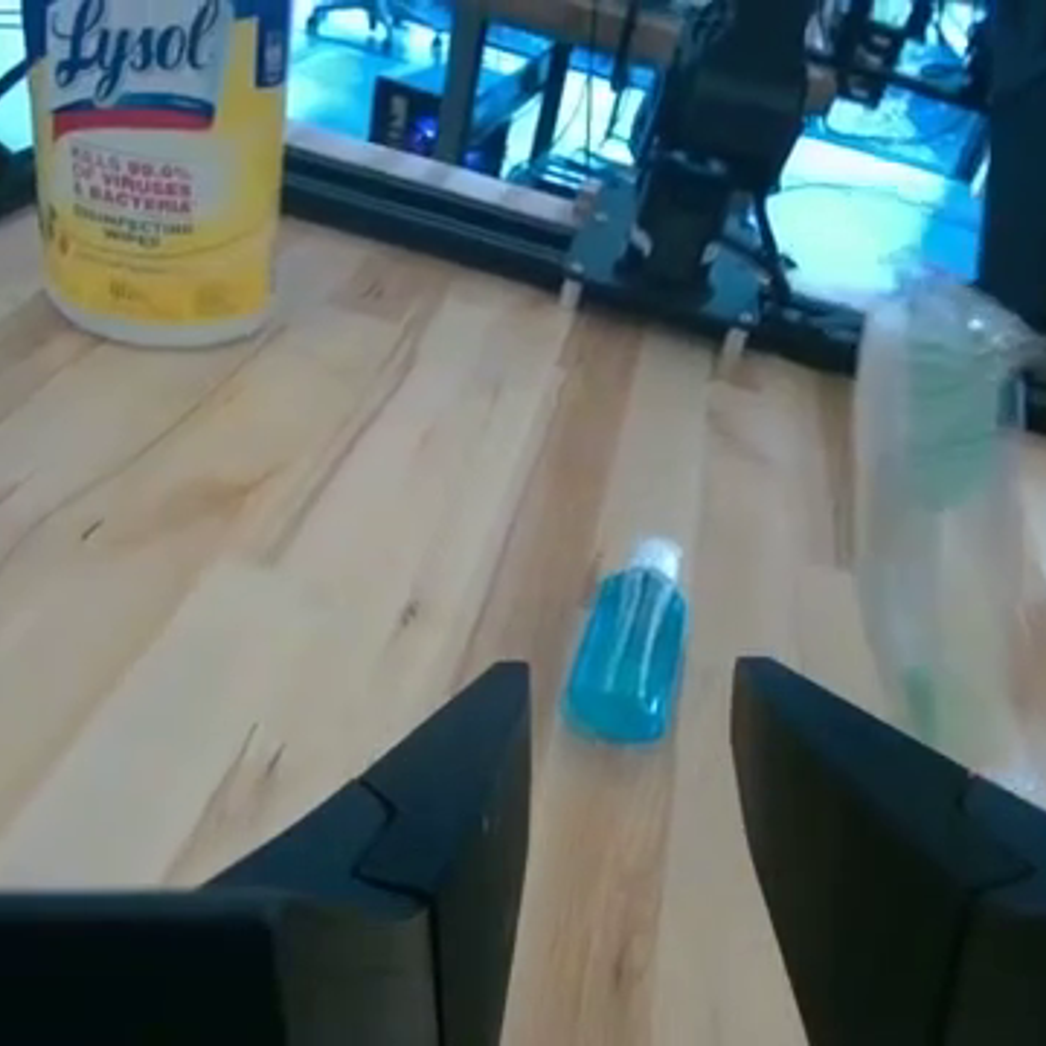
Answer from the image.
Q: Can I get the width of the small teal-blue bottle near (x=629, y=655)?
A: About 3.5 cm, judging by the image.
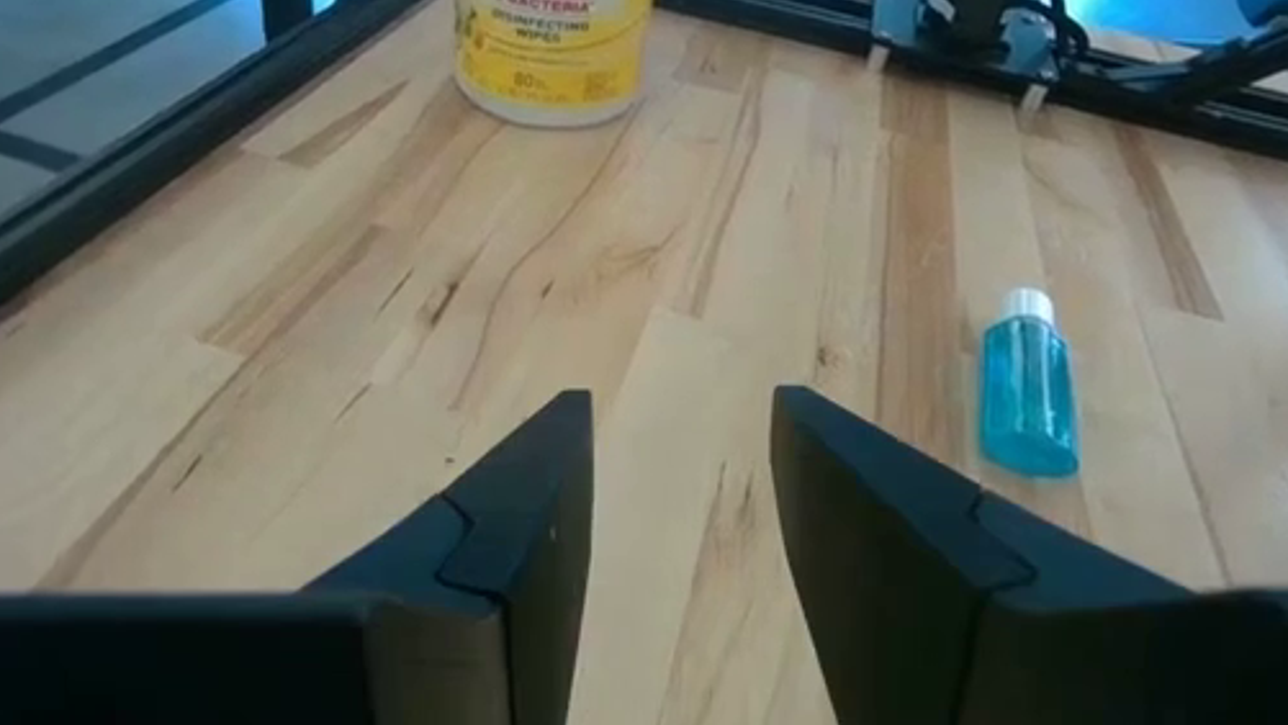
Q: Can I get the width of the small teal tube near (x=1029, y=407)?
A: About 3.4 cm, judging by the image.
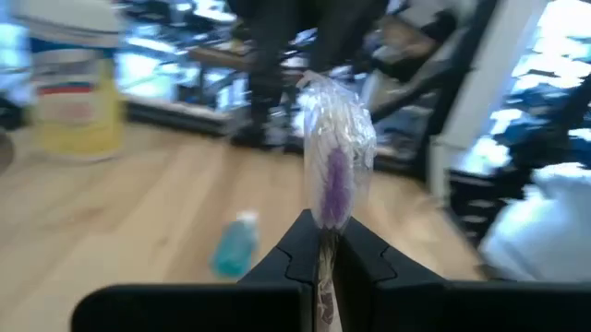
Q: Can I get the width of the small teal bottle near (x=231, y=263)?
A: About 3.8 cm, judging by the image.
